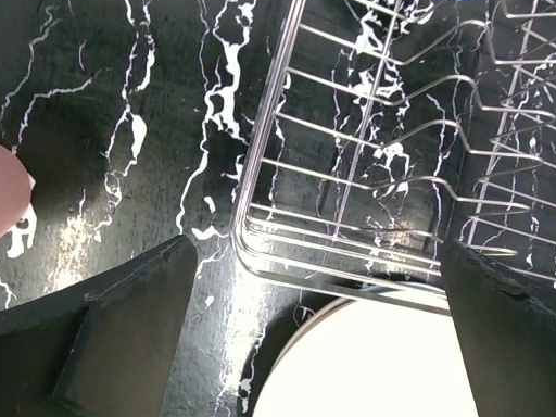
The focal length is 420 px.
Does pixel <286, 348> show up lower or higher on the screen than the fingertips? lower
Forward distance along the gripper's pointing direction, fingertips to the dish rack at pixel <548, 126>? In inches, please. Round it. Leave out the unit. 8
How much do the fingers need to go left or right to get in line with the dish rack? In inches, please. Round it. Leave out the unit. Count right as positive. 8
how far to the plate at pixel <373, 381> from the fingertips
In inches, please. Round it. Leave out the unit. 8
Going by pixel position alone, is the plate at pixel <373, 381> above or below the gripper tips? below
